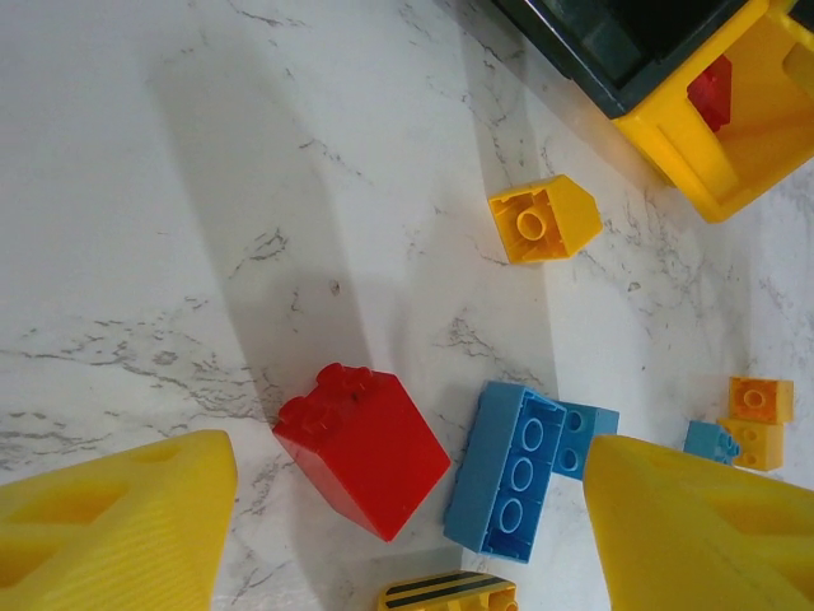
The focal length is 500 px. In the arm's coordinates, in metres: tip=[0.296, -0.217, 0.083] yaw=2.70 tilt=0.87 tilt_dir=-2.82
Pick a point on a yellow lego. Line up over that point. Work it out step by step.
Yellow lego: pixel (547, 219)
Spot straight below the gripper: (255, 406)
Error right in the image ≈ 0.108 m
Error up in the image ≈ 0.067 m
Image right, in the arm's axes = (cos(yaw), sin(yaw)) = (cos(2.70), sin(2.70)) = (-0.904, 0.427)
Image up, in the arm's axes = (-sin(yaw), cos(yaw)) = (-0.427, -0.904)
Move = error right × image right + error up × image up = 0.108 × (-0.904, 0.427) + 0.067 × (-0.427, -0.904) = (-0.126, -0.014) m
Target = tip + move = (0.296, -0.217) + (-0.126, -0.014) = (0.170, -0.231) m
Length of the move = √((-0.126)² + (-0.014)²) = 0.127 m
Already lined up (within 0.02 m)? 0.127 ≥ 0.02, so no
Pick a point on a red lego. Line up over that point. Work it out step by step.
Red lego: pixel (358, 435)
Spot straight below the gripper: (255, 406)
Error right in the image ≈ 0.016 m
Error up in the image ≈ -0.006 m
Image right, in the arm's axes = (cos(yaw), sin(yaw)) = (cos(2.70), sin(2.70)) = (-0.904, 0.427)
Image up, in the arm's axes = (-sin(yaw), cos(yaw)) = (-0.427, -0.904)
Move = error right × image right + error up × image up = 0.016 × (-0.904, 0.427) + (-0.006) × (-0.427, -0.904) = (-0.012, 0.012) m
Target = tip + move = (0.296, -0.217) + (-0.012, 0.012) = (0.284, -0.205) m
Length of the move = √((-0.012)² + 0.012²) = 0.017 m
Already lined up (within 0.02 m)? 0.017 < 0.02, so yes
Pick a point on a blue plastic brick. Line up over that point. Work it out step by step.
Blue plastic brick: pixel (504, 474)
Spot straight below the gripper: (255, 406)
Error right in the image ≈ 0.092 m
Error up in the image ≈ -0.033 m
Image right, in the arm's axes = (cos(yaw), sin(yaw)) = (cos(2.70), sin(2.70)) = (-0.904, 0.427)
Image up, in the arm's axes = (-sin(yaw), cos(yaw)) = (-0.427, -0.904)
Move = error right × image right + error up × image up = 0.092 × (-0.904, 0.427) + (-0.033) × (-0.427, -0.904) = (-0.069, 0.069) m
Target = tip + move = (0.296, -0.217) + (-0.069, 0.069) = (0.227, -0.148) m
Length of the move = √((-0.069)² + 0.069²) = 0.098 m
Already lined up (within 0.02 m)? 0.098 ≥ 0.02, so no
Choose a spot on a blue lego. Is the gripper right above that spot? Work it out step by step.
Blue lego: pixel (707, 439)
Spot straight below the gripper: (255, 406)
Error right in the image ≈ 0.303 m
Error up in the image ≈ -0.051 m
Image right, in the arm's axes = (cos(yaw), sin(yaw)) = (cos(2.70), sin(2.70)) = (-0.904, 0.427)
Image up, in the arm's axes = (-sin(yaw), cos(yaw)) = (-0.427, -0.904)
Move = error right × image right + error up × image up = 0.303 × (-0.904, 0.427) + (-0.051) × (-0.427, -0.904) = (-0.252, 0.175) m
Target = tip + move = (0.296, -0.217) + (-0.252, 0.175) = (0.044, -0.042) m
Length of the move = √((-0.252)² + 0.175²) = 0.307 m
Lined up (within 0.02 m)? 0.307 ≥ 0.02, so no
